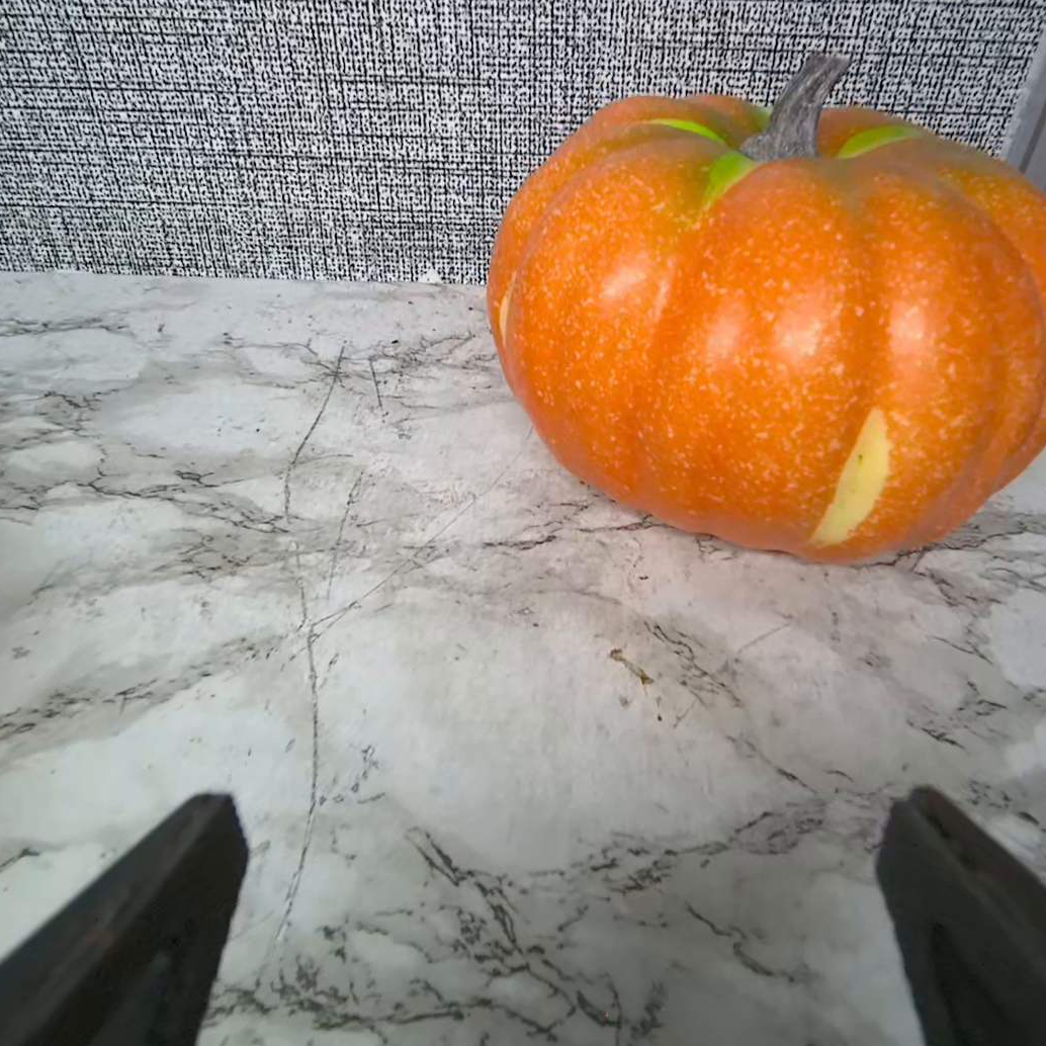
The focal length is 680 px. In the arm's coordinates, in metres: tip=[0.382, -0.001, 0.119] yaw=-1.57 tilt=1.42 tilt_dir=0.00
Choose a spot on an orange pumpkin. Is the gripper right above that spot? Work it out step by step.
Orange pumpkin: pixel (785, 333)
Going straight down, the gripper lands: below the image
Gap right in the image ≈ 0.061 m
Gap up in the image ≈ 0.126 m
Image right, in the arm's axes = (cos(yaw), sin(yaw)) = (cos(-1.57), sin(-1.57)) = (0.001, -1.000)
Image up, in the arm's axes = (-sin(yaw), cos(yaw)) = (1.000, 0.001)
Move = gap right × image right + gap up × image up = 0.061 × (0.001, -1.000) + 0.126 × (1.000, 0.001) = (0.126, -0.061) m
New position = tip + move = (0.382, -0.001) + (0.126, -0.061) = (0.508, -0.062) m
Length of the move = √(0.126² + (-0.061)²) = 0.140 m
Lined up (within 0.02 m)? 0.140 ≥ 0.02, so no
